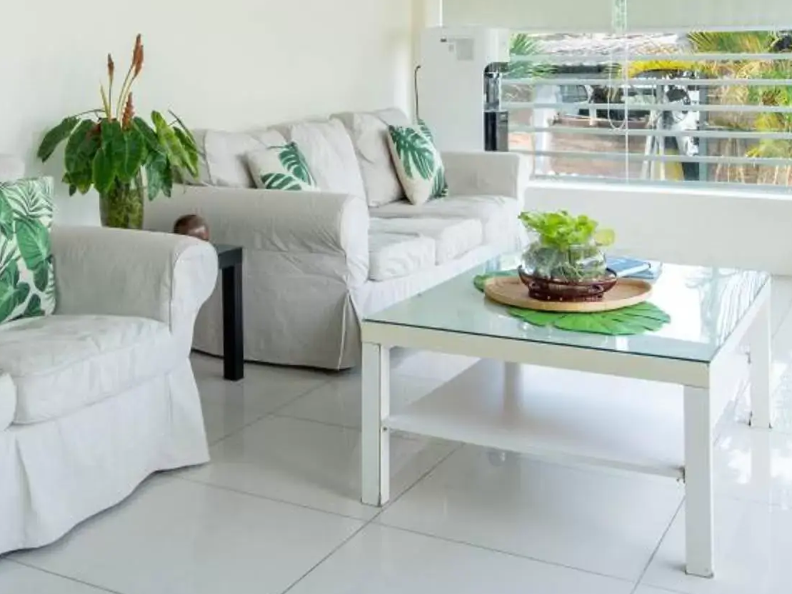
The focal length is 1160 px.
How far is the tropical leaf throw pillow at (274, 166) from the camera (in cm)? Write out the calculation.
Edges: (245, 166), (309, 166)
Actual size ≈ 27.1 cm
Size in the image = 309 - 245 = 64 px
Distance from the camera = focal length · actual size / size in the image = 1160 · 27.1 / 64 = 491.2 cm
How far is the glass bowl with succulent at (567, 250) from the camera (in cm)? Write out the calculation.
Edges: (518, 273), (615, 273)
Actual size ≈ 28.2 cm
Size in the image = 615 - 518 = 97 px
Distance from the camera = focal length · actual size / size in the image = 1160 · 28.2 / 97 = 337.2 cm
